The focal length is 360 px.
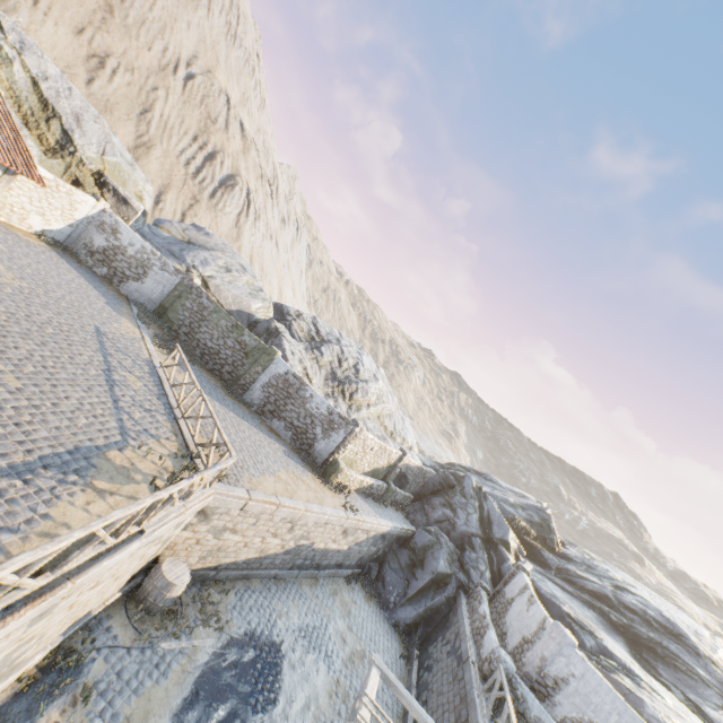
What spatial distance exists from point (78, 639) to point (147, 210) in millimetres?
26107

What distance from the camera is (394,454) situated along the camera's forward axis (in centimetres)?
2272

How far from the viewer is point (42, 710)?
6793 millimetres

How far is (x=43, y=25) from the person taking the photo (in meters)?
31.7

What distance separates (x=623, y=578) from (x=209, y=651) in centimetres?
3026

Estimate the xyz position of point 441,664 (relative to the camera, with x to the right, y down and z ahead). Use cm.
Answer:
(329, 1253, 1493)

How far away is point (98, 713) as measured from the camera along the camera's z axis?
741cm

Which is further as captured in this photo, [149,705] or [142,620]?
[142,620]

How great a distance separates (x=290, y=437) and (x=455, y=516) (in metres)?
11.4

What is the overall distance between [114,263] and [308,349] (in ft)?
41.2

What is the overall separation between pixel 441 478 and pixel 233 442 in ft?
53.5

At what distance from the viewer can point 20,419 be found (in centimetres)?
770

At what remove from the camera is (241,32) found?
64.8 metres

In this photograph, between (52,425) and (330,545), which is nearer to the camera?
(52,425)

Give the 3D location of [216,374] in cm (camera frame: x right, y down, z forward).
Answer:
(-784, 70, 1952)

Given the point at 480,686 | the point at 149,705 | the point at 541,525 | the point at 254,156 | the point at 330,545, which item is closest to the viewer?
the point at 149,705

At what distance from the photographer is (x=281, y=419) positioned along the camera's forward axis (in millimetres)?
19062

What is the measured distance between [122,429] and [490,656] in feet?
47.3

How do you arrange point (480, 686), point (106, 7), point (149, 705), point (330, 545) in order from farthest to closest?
point (106, 7) → point (330, 545) → point (480, 686) → point (149, 705)

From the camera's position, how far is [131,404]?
36.9ft

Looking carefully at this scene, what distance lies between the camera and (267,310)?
81.9 ft

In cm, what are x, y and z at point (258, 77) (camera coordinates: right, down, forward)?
(-2036, -5595, 7119)

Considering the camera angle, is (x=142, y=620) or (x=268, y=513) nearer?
(x=142, y=620)
